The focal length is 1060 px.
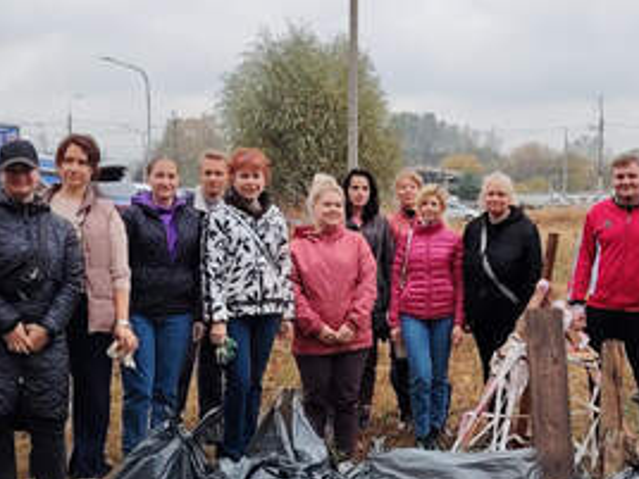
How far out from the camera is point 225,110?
87.1 feet

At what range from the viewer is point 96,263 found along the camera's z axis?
4.94 meters

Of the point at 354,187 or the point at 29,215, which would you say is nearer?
the point at 29,215

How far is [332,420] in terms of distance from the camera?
5.52 metres

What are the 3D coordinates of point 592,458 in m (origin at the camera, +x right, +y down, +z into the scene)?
(1.38, 1.11, 5.21)

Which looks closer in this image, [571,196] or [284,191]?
[284,191]

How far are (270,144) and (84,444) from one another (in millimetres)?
20672

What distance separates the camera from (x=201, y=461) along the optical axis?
4113 mm

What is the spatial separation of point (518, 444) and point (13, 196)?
276 cm

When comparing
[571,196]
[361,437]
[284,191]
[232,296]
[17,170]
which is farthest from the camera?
[571,196]

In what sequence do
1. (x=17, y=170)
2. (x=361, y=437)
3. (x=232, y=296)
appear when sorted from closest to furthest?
1. (x=17, y=170)
2. (x=232, y=296)
3. (x=361, y=437)

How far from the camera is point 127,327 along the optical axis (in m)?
4.69

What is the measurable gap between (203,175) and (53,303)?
126cm

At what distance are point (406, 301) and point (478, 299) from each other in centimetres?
41

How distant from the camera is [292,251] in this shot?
5493mm

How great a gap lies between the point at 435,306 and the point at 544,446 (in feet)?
5.04

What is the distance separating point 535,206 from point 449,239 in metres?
64.5

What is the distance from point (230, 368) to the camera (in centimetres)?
532

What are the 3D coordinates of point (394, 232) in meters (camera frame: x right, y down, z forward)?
(0.46, -0.04, 6.44)

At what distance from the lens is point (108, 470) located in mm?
5387

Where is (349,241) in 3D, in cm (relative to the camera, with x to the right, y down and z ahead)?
(16, 1, 550)

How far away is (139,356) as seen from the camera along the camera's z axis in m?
5.19
